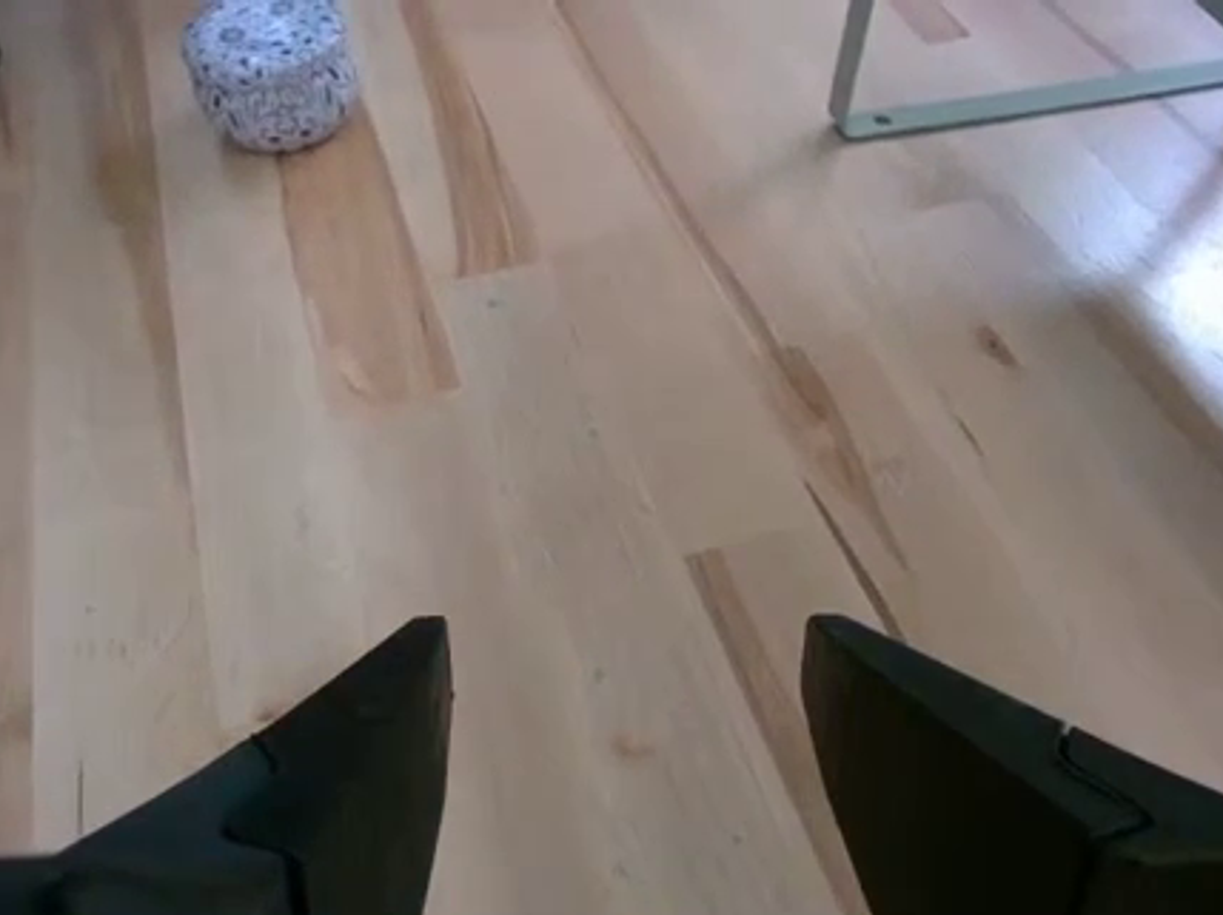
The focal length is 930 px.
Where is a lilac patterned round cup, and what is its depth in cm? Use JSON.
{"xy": [269, 61], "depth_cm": 33.5}
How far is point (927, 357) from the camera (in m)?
0.302
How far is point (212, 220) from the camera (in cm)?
34.4
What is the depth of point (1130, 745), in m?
0.230
